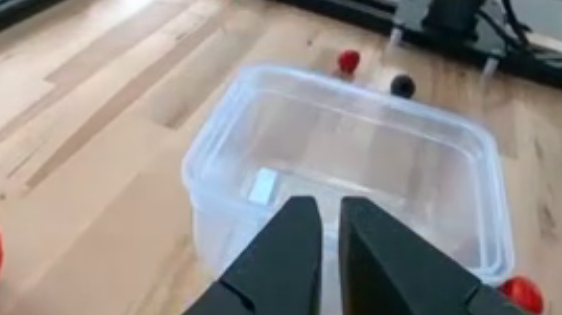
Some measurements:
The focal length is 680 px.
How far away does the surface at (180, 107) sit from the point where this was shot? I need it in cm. I'd estimate 51.8 cm.
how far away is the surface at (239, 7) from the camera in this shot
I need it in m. I'd say 0.726 m.
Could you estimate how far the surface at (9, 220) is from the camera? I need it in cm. That's 37.3 cm.
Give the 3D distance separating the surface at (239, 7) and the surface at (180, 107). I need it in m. The distance is about 0.245 m.
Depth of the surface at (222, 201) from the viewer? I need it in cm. The camera is 32.5 cm from the surface at (222, 201).
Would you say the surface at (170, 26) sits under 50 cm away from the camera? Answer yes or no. no
